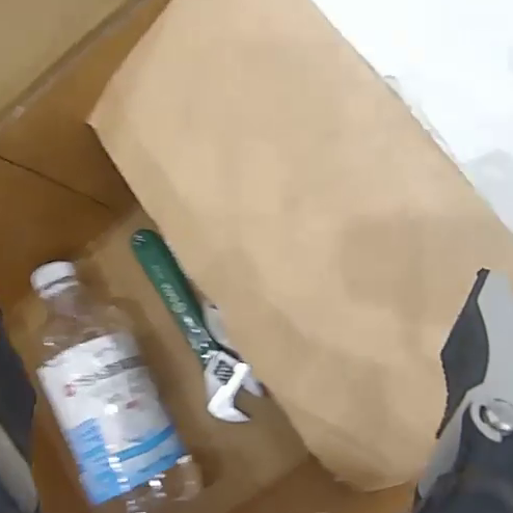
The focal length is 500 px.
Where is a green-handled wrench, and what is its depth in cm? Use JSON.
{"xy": [225, 373], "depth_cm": 34.5}
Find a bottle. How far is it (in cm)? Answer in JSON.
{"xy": [124, 441], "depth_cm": 30.4}
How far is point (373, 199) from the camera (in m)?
0.202
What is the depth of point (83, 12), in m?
0.218
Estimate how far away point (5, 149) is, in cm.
24.4
